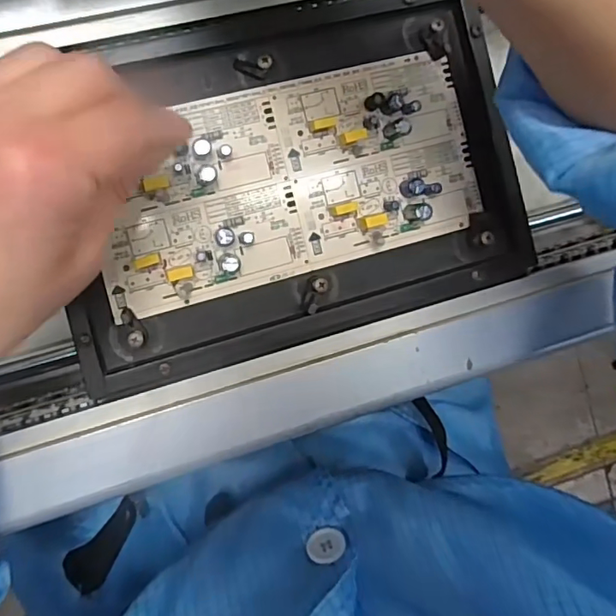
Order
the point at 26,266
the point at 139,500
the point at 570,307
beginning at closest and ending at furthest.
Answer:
1. the point at 26,266
2. the point at 570,307
3. the point at 139,500

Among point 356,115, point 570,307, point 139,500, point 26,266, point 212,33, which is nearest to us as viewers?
point 26,266

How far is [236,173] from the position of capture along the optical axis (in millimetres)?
265

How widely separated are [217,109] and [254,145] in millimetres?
28

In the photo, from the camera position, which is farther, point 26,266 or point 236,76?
point 236,76

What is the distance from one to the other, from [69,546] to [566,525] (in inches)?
13.83

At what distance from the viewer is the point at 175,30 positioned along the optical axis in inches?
9.71

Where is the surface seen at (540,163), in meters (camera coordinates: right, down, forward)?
(0.086, -0.056, 0.196)

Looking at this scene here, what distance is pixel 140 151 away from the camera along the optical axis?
0.16 metres

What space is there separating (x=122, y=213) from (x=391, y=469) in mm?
297

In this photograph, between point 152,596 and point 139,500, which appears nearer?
point 152,596

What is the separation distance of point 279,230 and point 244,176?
0.04m

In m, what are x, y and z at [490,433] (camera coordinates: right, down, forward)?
(0.173, 0.114, 0.551)

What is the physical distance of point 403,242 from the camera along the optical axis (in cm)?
29.8

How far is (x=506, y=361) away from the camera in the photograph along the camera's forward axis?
0.32 metres

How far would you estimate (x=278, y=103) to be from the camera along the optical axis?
0.26 m

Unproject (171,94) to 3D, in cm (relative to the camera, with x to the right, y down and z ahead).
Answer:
(-7.2, -11.4, 24.8)

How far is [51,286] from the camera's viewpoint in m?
0.15

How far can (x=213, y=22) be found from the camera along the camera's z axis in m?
0.25

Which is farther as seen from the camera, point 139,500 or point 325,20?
point 139,500

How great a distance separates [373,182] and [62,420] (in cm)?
21.1

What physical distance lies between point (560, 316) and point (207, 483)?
0.909ft

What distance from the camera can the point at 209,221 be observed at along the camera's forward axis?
0.871 ft
